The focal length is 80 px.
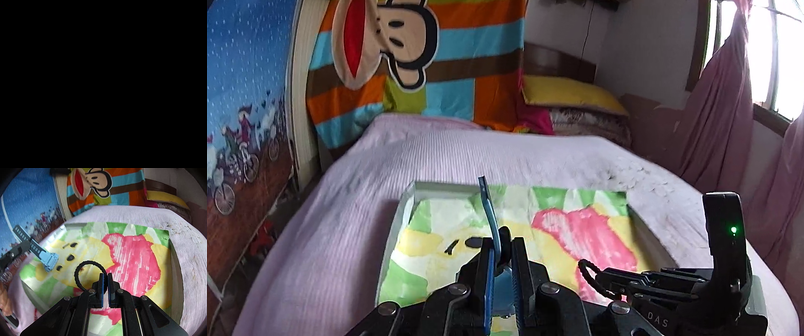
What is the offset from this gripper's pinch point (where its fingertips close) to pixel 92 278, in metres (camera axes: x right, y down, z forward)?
(-0.024, 0.008, 0.022)

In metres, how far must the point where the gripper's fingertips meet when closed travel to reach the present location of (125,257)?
0.069

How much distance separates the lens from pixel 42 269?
0.170 meters

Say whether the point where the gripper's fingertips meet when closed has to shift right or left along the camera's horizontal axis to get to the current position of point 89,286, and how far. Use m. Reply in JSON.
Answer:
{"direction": "left", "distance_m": 0.029}

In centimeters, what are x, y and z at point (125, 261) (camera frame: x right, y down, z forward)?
(4.6, 1.4, 16.6)

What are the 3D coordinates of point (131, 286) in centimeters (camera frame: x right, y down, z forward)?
(4.9, 5.8, 13.2)

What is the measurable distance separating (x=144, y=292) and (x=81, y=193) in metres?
1.335

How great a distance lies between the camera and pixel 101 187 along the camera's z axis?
35.75 inches

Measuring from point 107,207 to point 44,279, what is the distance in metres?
0.402

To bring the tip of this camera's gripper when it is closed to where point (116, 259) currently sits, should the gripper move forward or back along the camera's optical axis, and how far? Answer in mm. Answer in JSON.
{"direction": "forward", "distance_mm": 44}

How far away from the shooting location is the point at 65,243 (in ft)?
0.742

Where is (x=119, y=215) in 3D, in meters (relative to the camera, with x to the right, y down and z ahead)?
(0.065, -0.160, 0.290)

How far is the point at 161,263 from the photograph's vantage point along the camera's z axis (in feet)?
0.476

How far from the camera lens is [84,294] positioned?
72mm

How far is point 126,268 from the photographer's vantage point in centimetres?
15.6

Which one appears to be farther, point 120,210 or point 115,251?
point 120,210

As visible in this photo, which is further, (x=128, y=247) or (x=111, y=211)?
(x=111, y=211)

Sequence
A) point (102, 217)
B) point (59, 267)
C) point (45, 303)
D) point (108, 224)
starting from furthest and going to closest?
1. point (102, 217)
2. point (108, 224)
3. point (59, 267)
4. point (45, 303)

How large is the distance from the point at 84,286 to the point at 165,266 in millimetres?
177

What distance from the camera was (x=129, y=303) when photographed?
5.9 centimetres

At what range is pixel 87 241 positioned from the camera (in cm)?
21.7

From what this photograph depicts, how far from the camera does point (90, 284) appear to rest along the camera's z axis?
0.468 ft

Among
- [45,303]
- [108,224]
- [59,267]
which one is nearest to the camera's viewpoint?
[45,303]

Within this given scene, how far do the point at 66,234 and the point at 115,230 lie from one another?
0.168 m

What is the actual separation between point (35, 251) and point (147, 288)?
0.687 ft

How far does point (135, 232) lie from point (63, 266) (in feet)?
0.653

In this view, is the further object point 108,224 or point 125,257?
point 108,224
